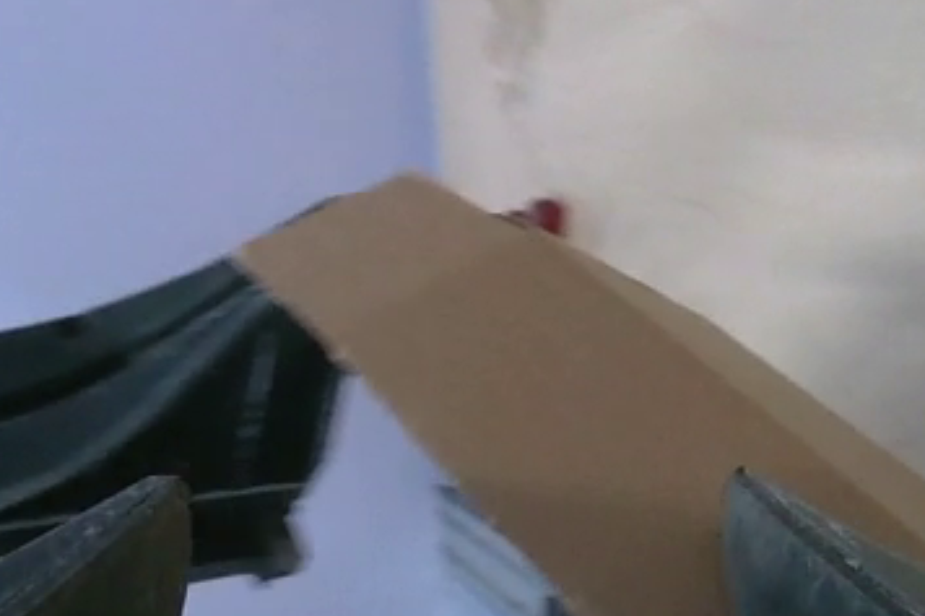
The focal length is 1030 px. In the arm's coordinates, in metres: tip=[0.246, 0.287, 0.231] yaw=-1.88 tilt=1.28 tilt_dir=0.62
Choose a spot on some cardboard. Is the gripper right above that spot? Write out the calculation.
Cardboard: pixel (585, 409)
Going straight down, the gripper lands at: (573, 479)
Offset right in the picture ~ -0.014 m
Offset up in the picture ~ 0.006 m
Picture right, in the arm's axes = (cos(yaw), sin(yaw)) = (cos(-1.88), sin(-1.88)) = (-0.304, -0.953)
Picture up, in the arm's axes = (-sin(yaw), cos(yaw)) = (0.953, -0.304)
Move = offset right * picture right + offset up * picture up = -0.014 * (-0.304, -0.953) + 0.006 * (0.953, -0.304) = (0.010, 0.012) m
Goal = tip + move = (0.246, 0.287) + (0.010, 0.012) = (0.256, 0.299) m
Distance to move = sqrt(0.010**2 + 0.012**2) = 0.016 m
Lined up (within 0.02 m)? 0.016 < 0.02, so yes
